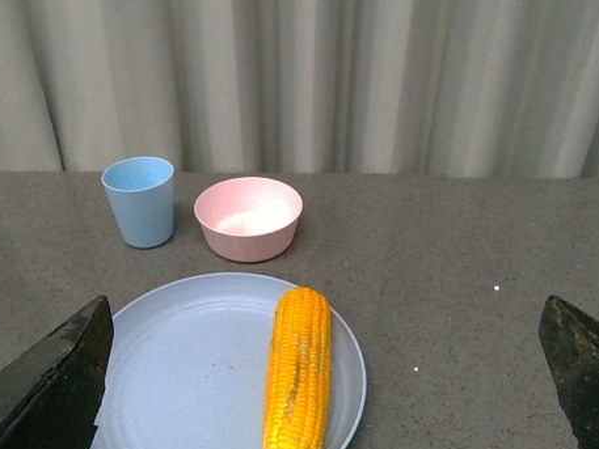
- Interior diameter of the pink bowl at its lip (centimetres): 12
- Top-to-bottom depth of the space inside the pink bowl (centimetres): 4
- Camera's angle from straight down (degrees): 57
